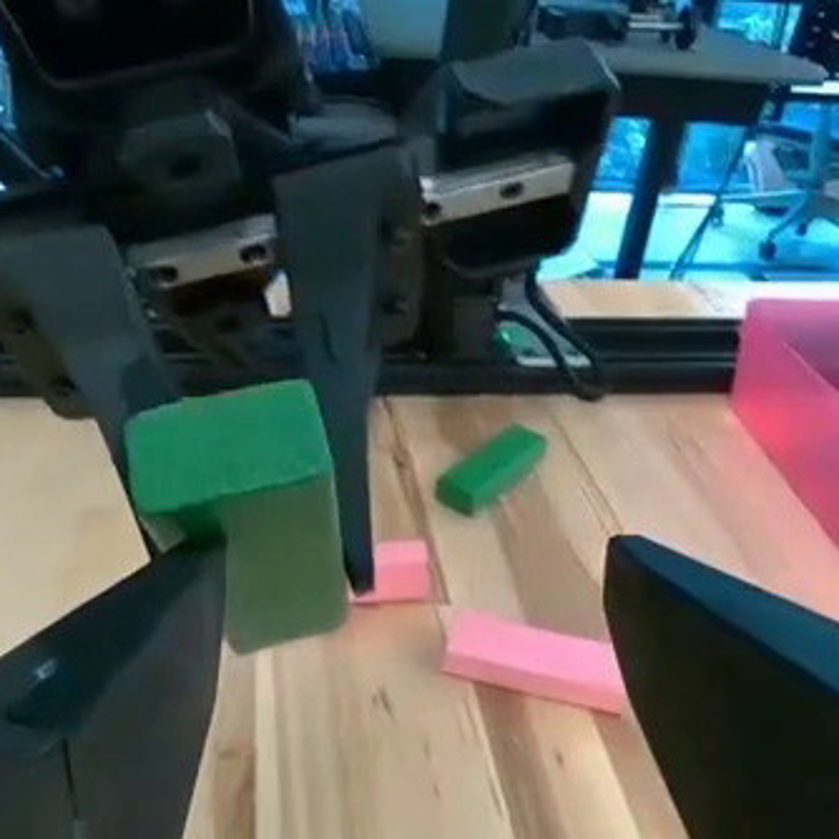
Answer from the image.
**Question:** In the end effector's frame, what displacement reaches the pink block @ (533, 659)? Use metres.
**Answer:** right 0.060, then down 0.145, then forward 0.177

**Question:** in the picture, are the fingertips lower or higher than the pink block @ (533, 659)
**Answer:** higher

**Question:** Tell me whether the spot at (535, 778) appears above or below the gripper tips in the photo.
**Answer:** below

